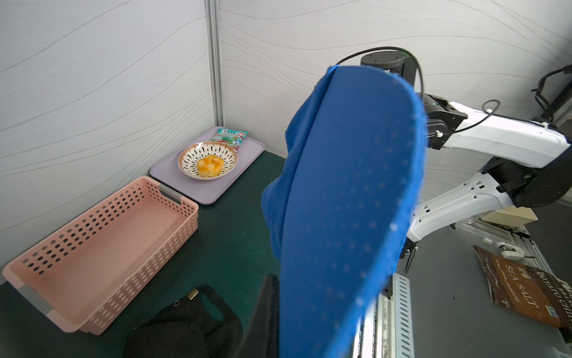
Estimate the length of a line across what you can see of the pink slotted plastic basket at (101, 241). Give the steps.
Physical size ~ 21.4 cm
Edge pixels: (75, 218), (147, 284)
Size in pixels = sqrt((147 - 75)**2 + (284 - 218)**2) = 98 px
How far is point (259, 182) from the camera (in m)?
0.72
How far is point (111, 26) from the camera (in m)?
0.45
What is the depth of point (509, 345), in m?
0.47
